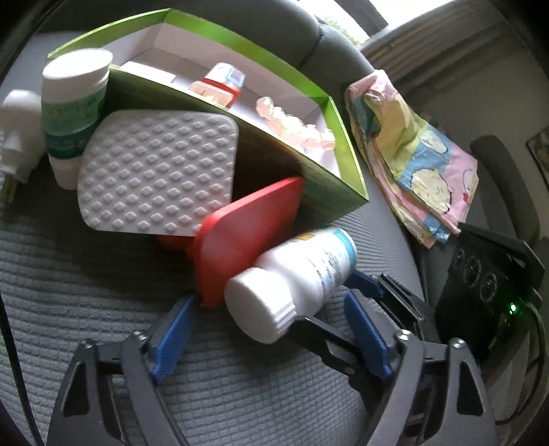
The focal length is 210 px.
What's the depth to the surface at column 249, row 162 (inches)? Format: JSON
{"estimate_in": 5.4}

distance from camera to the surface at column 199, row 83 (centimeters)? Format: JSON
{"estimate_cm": 12.4}

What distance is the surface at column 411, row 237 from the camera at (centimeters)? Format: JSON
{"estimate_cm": 56.8}

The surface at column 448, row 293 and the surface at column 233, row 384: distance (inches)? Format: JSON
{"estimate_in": 6.9}

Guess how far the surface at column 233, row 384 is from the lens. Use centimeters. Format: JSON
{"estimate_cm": 10.8}

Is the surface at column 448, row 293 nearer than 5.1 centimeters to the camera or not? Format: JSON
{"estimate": false}

